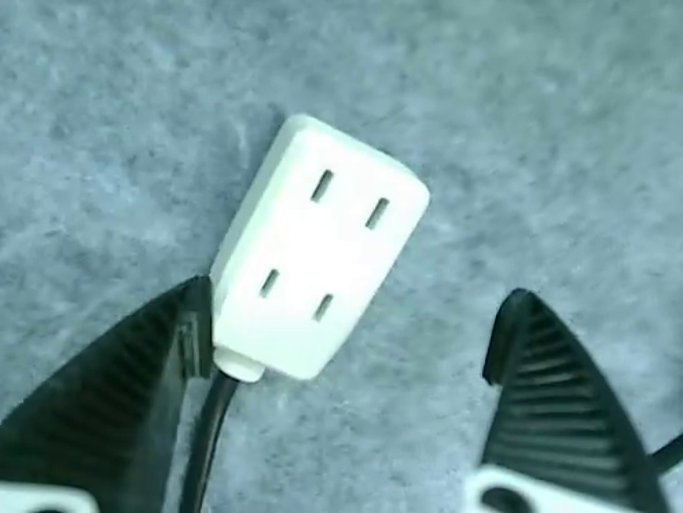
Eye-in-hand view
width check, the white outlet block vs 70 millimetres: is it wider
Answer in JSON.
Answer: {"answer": false}
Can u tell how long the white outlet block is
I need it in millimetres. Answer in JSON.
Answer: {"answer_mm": 57}
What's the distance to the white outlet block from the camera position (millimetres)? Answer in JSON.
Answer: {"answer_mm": 119}
